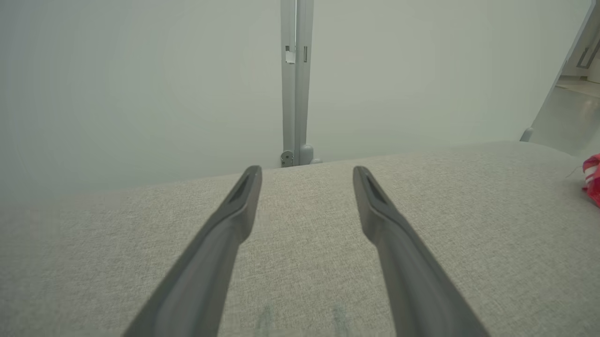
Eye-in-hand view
the surface at (544,224)-to-surface at (336,158) depth gap (millimetres) = 483
the surface at (52,171) z-depth (millimetres) = 490
the surface at (470,82)/the surface at (71,138) closer to camera = surface at (71,138)
the surface at (390,92) z distance from camera (millimetres) = 645
spatial distance the surface at (470,82) to the surface at (336,158) (millimetres) = 481
range to the surface at (425,110) (millimetres) = 708
